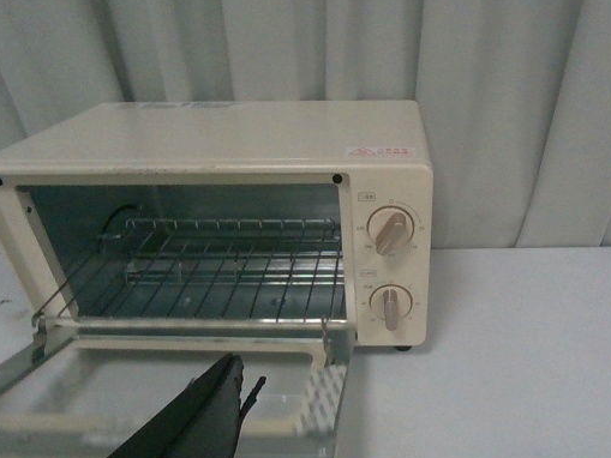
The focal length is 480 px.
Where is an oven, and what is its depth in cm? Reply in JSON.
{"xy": [175, 235], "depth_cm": 56.9}
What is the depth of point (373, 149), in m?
0.382
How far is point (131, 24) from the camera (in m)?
0.503
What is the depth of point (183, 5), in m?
0.475
